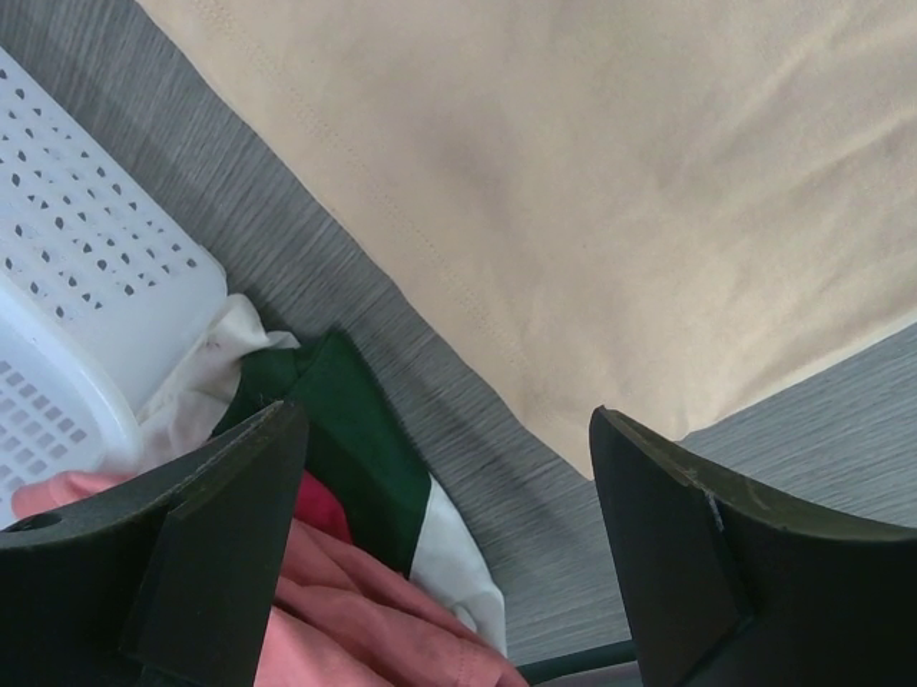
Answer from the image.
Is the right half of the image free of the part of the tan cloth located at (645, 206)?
no
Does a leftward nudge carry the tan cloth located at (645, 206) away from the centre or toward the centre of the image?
toward the centre
